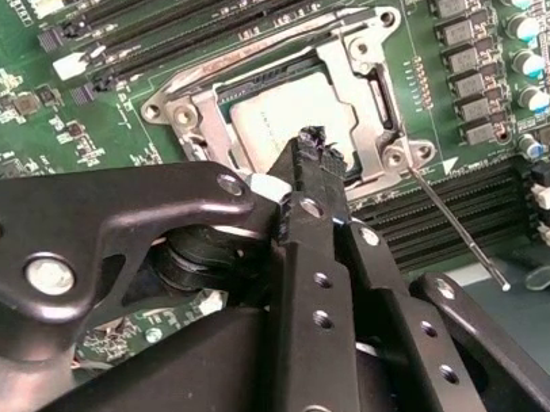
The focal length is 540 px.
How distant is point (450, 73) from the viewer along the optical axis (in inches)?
8.03

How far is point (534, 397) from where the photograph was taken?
96mm

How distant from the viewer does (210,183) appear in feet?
0.362

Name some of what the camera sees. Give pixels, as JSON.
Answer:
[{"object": "thin locking lever", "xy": [454, 218]}]

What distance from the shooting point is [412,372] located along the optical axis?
0.085 metres

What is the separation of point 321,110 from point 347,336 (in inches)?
5.13

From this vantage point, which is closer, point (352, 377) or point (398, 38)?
point (352, 377)

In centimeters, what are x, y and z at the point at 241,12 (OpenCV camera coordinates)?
(-1.2, -6.9, 18.9)

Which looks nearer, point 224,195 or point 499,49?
point 224,195

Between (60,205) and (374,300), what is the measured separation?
2.37 inches

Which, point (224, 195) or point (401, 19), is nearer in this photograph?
point (224, 195)

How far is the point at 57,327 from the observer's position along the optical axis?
6.8cm

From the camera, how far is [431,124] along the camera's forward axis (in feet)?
0.701

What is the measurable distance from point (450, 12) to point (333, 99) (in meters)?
0.050

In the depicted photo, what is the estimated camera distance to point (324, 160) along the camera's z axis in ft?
0.524

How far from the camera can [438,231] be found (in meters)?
0.237

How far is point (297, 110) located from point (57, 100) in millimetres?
92

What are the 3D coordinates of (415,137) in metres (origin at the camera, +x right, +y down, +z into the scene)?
(0.056, -0.028, 0.216)
